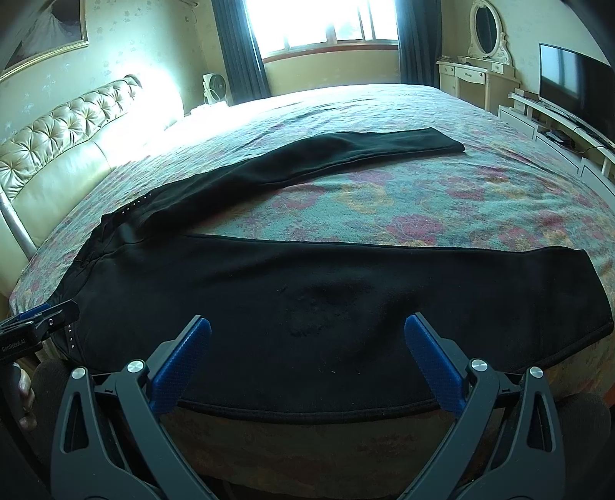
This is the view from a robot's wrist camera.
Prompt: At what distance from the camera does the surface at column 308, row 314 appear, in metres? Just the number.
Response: 0.190

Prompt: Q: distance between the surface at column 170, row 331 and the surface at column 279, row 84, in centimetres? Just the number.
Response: 323.9

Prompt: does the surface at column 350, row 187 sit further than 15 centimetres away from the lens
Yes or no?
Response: Yes

